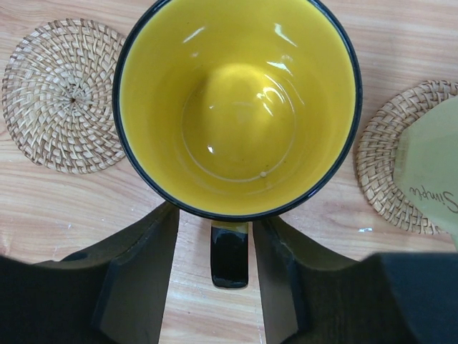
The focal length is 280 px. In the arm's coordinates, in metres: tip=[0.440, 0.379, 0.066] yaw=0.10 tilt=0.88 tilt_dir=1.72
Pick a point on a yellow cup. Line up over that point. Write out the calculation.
Yellow cup: at (237, 93)
Going straight down, the gripper lands at: (214, 206)
Offset right in the picture ≈ 0.012 m
Offset up in the picture ≈ 0.062 m
Picture right, in the arm's axes = (cos(yaw), sin(yaw)) = (cos(0.10), sin(0.10)) = (0.995, 0.100)
Picture up, in the arm's axes = (-sin(yaw), cos(yaw)) = (-0.100, 0.995)
Move = offset right · picture right + offset up · picture up = 0.012 · (0.995, 0.100) + 0.062 · (-0.100, 0.995) = (0.006, 0.063) m
New position = tip + move = (0.440, 0.379) + (0.006, 0.063) = (0.446, 0.442) m
Distance to move = √(0.006² + 0.063²) = 0.063 m
Lined up already (within 0.02 m)? 0.063 ≥ 0.02, so no
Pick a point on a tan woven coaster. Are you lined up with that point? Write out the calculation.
Tan woven coaster: at (56, 100)
Going straight down, the gripper lands at: (214, 206)
Offset right in the picture ≈ -0.115 m
Offset up in the picture ≈ 0.069 m
Picture right, in the arm's axes = (cos(yaw), sin(yaw)) = (cos(0.10), sin(0.10)) = (0.995, 0.100)
Picture up, in the arm's axes = (-sin(yaw), cos(yaw)) = (-0.100, 0.995)
Move = offset right · picture right + offset up · picture up = -0.115 · (0.995, 0.100) + 0.069 · (-0.100, 0.995) = (-0.121, 0.057) m
New position = tip + move = (0.440, 0.379) + (-0.121, 0.057) = (0.319, 0.436) m
Distance to move = √((-0.121)² + 0.057²) = 0.134 m
Lined up (within 0.02 m)? 0.134 ≥ 0.02, so no
